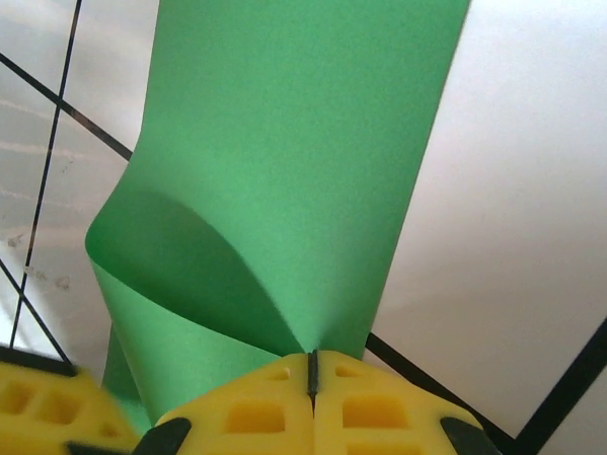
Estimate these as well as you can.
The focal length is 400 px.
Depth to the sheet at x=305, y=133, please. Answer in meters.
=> Depth: 0.094 m.
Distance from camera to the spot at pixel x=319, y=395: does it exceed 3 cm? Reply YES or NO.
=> YES.
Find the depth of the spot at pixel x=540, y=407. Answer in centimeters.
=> Around 7.1 cm.
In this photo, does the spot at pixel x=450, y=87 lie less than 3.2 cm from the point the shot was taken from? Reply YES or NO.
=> NO.
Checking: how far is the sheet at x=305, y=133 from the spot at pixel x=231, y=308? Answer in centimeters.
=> Somewhere around 5.1 cm.
